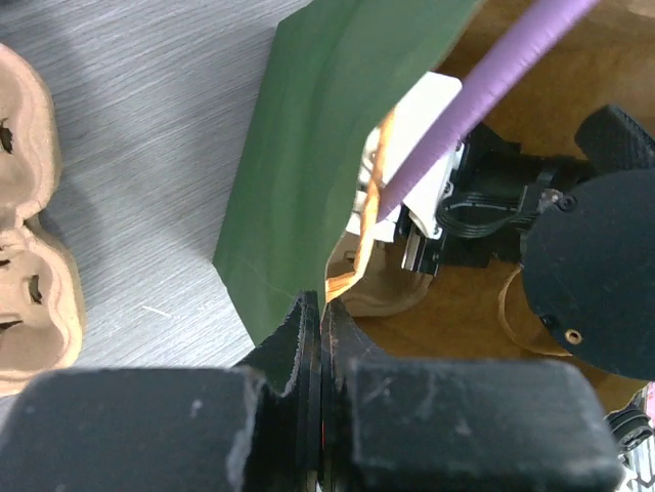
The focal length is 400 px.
Prompt: Tell me the distance from the viewpoint to pixel 188,50. Give it in cm. Roughly is fine.
Response: Approximately 31 centimeters

Prompt: Tell me the distance from the viewpoint to pixel 160,224. Give it in cm. Roughly is fine.
Response: Approximately 33 centimeters

Prompt: Tell me the distance from the viewpoint to pixel 612,135. Give it in cm. Roughly is fine.
Response: Approximately 12 centimeters

Prompt: Tell me the distance from the viewpoint to pixel 212,33. Give it in cm. Roughly is fine.
Response: Approximately 31 centimeters

Prompt: Tell me the distance from the viewpoint to pixel 619,259. Give it in cm. Roughly is fine.
Response: Approximately 11 centimeters

Prompt: Tell me the distance from the viewpoint to pixel 620,206. Give it in cm. Roughly is fine.
Response: Approximately 10 centimeters

Prompt: I'm wondering how far pixel 212,33 is from pixel 160,224. Give it in cm. Roughly is fine.
Response: Approximately 16 centimeters

Prompt: How far is pixel 620,251 from where the picture was taken in cm? Roughly is fine.
Response: Approximately 10 centimeters

